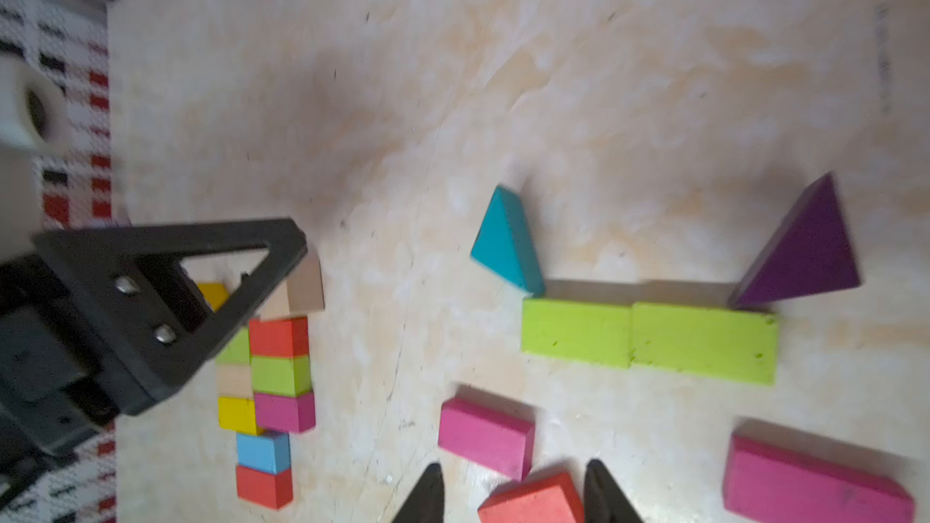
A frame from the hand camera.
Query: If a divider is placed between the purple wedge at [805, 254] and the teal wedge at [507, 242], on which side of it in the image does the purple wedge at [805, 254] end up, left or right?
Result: Right
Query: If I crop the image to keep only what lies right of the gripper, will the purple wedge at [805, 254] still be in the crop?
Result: Yes
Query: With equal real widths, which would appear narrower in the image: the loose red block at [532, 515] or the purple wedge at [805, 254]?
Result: The loose red block
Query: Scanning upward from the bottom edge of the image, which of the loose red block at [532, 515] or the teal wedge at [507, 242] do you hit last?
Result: The teal wedge
